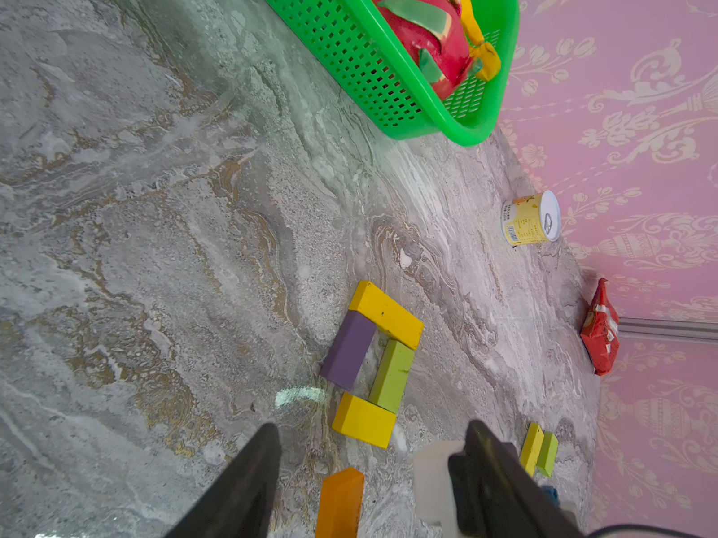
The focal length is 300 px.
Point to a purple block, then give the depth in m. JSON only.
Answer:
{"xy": [348, 349], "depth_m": 0.269}

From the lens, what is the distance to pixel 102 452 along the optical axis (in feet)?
0.594

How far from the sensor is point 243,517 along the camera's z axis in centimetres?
7.4

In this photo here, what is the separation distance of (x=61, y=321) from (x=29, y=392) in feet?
0.115

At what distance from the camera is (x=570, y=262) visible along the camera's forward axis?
0.664 metres

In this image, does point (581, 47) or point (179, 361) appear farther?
point (581, 47)

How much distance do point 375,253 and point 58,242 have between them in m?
0.231

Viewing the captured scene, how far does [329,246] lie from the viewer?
0.923ft

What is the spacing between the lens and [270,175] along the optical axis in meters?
0.251

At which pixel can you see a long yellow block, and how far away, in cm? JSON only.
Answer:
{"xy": [387, 314], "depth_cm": 29.9}

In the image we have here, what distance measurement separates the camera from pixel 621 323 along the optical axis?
79.1 centimetres

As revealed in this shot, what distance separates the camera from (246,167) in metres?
0.239

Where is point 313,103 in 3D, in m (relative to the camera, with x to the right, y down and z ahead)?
(-0.042, -0.143, 0.279)

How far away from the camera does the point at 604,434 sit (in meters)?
0.732

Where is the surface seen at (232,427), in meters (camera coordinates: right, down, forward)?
(-0.090, 0.106, 0.223)

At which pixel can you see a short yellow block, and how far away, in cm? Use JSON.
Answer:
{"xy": [363, 419], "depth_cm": 27.4}

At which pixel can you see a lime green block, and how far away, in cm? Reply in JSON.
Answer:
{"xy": [391, 374], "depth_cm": 29.9}

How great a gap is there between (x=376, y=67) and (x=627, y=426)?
0.939 meters

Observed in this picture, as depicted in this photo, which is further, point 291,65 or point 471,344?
point 471,344

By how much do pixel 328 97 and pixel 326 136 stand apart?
3.7cm

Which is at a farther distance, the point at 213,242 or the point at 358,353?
the point at 358,353
